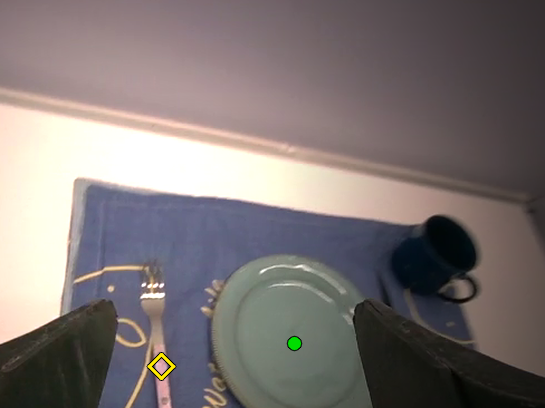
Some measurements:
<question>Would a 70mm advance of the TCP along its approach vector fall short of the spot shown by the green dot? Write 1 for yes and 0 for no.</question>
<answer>1</answer>
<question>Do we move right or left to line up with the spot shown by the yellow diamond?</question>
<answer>Left.</answer>
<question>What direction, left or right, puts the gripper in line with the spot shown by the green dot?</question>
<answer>Right.</answer>
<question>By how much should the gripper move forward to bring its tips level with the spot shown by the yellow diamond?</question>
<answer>112mm.</answer>
